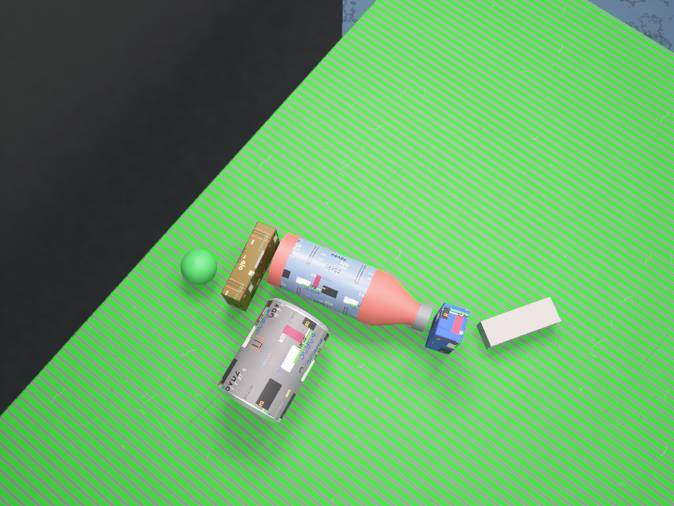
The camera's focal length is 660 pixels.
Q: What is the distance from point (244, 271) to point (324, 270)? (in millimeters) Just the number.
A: 85
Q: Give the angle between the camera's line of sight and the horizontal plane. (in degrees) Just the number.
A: 73
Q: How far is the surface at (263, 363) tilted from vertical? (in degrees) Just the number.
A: 86
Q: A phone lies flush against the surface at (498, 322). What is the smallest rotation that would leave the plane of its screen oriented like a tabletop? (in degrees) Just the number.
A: 0
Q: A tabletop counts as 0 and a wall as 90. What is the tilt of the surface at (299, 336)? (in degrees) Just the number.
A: 24
